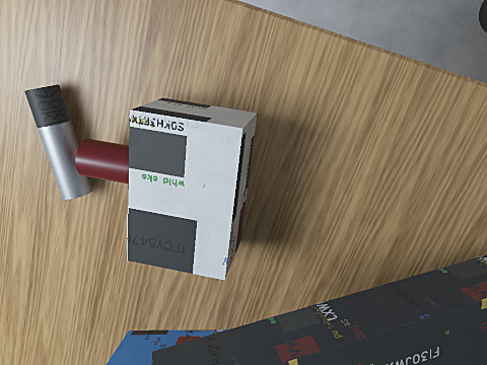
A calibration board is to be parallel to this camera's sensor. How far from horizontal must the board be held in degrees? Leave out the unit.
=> 22
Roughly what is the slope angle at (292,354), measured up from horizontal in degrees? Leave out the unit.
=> 89
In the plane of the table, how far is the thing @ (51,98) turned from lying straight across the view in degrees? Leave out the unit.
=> 79
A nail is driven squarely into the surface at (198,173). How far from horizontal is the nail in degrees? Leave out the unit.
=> 90
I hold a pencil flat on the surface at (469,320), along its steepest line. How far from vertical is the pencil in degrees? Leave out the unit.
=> 65
